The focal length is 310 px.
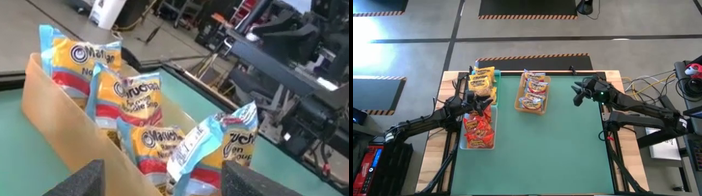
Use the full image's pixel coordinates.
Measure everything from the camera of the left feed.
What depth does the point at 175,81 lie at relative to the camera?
30.02 inches

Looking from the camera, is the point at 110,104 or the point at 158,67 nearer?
the point at 110,104

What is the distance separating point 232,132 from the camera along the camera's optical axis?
318 mm

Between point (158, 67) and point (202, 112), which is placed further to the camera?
point (158, 67)

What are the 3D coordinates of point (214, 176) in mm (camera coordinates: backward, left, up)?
(-287, -36, -71)

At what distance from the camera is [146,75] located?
1.403 ft

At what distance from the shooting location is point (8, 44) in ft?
7.905

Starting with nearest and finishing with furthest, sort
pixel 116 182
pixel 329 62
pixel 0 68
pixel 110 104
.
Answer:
1. pixel 116 182
2. pixel 110 104
3. pixel 329 62
4. pixel 0 68

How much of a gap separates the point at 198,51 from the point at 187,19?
55.9 cm

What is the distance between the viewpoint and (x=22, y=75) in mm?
393

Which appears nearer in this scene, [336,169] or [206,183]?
[206,183]

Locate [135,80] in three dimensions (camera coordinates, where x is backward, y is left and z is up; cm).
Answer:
(-40.6, 5.2, 2.2)

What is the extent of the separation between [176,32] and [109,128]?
16.080ft

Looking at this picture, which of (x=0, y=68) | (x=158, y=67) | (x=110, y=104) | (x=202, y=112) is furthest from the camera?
(x=0, y=68)

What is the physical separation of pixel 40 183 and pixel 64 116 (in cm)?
7.2

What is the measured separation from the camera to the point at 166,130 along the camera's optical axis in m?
0.387

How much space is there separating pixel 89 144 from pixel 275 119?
2.179ft

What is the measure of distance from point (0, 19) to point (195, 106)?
271.4 cm

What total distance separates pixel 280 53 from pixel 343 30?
107 mm

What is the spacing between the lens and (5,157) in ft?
0.911

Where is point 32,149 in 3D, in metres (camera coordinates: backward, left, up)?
(-0.308, 0.148, -0.053)

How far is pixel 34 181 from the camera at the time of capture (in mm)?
273

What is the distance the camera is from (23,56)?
93.62 inches
